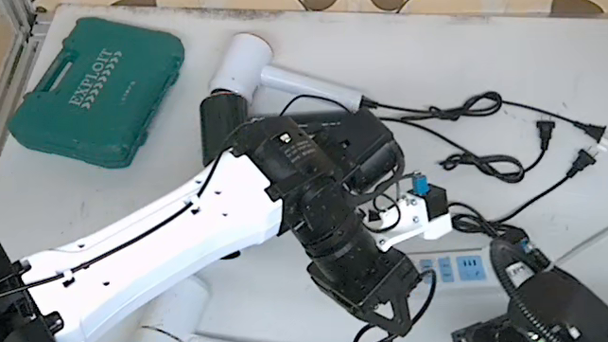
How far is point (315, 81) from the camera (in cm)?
110.9
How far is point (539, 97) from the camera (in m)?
1.112
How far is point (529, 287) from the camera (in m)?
0.603
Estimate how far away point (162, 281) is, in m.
0.479
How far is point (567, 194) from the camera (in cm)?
101.2
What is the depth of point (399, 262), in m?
0.621
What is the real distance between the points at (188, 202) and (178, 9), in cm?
80.1
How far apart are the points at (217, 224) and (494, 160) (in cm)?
63.0
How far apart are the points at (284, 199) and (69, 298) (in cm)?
16.1
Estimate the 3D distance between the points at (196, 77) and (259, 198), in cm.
66.6
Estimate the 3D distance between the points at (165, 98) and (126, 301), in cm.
67.7
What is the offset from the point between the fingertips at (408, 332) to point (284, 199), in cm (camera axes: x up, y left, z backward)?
15.9, 11.7, 17.3
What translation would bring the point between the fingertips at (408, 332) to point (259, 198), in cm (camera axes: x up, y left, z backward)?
16.1, 13.4, 17.9
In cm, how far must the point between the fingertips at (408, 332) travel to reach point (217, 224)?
29.3
